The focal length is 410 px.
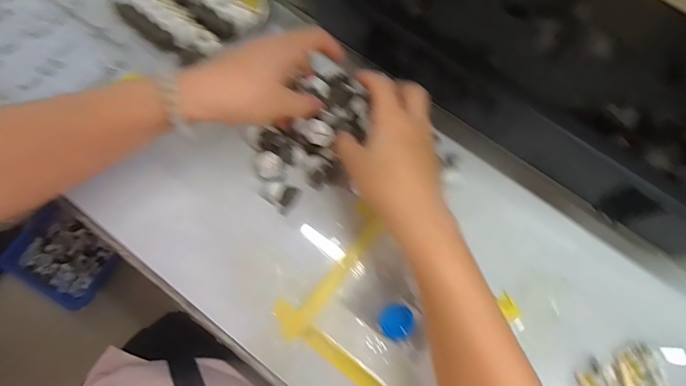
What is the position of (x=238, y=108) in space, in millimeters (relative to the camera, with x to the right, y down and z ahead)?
(-75, -61, 298)

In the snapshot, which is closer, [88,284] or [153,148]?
[153,148]

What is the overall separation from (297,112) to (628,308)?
1.159 ft

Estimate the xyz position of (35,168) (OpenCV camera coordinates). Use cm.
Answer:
(-19.5, -1.6, 26.2)

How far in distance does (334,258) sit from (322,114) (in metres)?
0.13

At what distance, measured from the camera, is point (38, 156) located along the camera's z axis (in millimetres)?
258

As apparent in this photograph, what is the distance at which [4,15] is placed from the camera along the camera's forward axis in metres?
0.42

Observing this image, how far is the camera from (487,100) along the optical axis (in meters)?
0.40

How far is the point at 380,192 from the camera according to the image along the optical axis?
298mm

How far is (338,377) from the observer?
0.35 m

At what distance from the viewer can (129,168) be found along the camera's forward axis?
1.204ft

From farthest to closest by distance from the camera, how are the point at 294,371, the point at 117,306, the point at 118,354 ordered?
the point at 117,306
the point at 118,354
the point at 294,371

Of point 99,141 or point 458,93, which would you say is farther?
point 458,93

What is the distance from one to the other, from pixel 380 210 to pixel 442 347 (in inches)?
4.00

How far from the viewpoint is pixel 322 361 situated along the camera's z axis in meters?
0.35

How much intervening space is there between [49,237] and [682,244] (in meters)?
1.31

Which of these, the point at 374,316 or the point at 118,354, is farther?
the point at 118,354

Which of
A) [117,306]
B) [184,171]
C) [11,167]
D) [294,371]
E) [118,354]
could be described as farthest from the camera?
[117,306]

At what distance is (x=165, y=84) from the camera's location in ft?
0.86

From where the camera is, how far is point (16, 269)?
3.357 ft

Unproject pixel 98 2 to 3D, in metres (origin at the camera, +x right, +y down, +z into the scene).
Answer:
(-0.249, -0.194, 0.422)

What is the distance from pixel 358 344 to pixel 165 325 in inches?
10.86

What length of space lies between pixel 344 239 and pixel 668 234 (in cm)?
26.8
